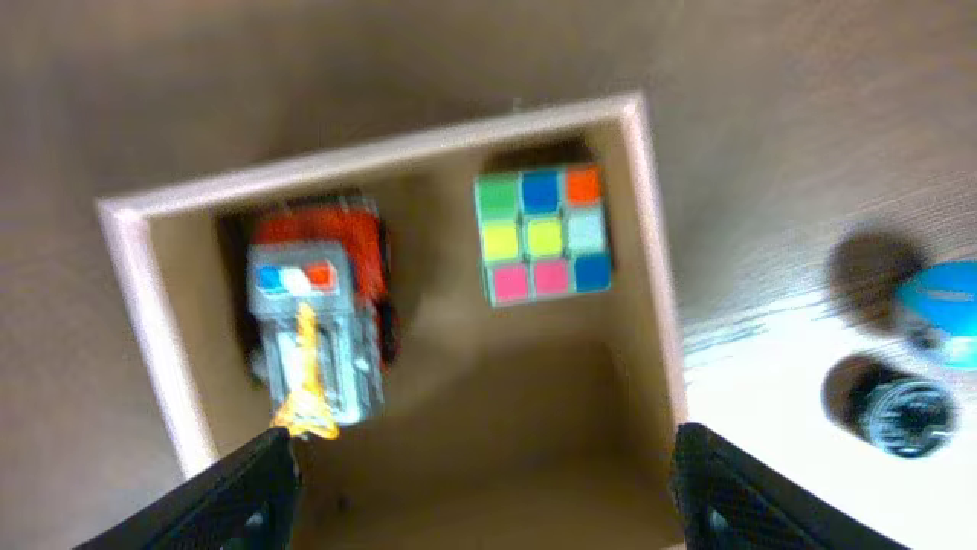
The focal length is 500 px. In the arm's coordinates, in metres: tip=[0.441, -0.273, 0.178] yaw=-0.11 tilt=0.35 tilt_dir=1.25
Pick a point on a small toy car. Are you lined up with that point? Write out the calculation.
Small toy car: pixel (316, 254)
Going straight down, the gripper lands at: (463, 298)
Error right in the picture ≈ -0.063 m
Error up in the picture ≈ 0.029 m
Picture right, in the arm's axes = (cos(yaw), sin(yaw)) = (cos(-0.11), sin(-0.11)) = (0.994, -0.110)
Picture up, in the arm's axes = (-sin(yaw), cos(yaw)) = (0.110, 0.994)
Move = error right × picture right + error up × picture up = -0.063 × (0.994, -0.110) + 0.029 × (0.110, 0.994) = (-0.059, 0.036) m
New position = tip + move = (0.441, -0.273) + (-0.059, 0.036) = (0.382, -0.237) m
Distance to move = √((-0.059)² + 0.036²) = 0.069 m
Lined up (within 0.02 m)? 0.069 ≥ 0.02, so no
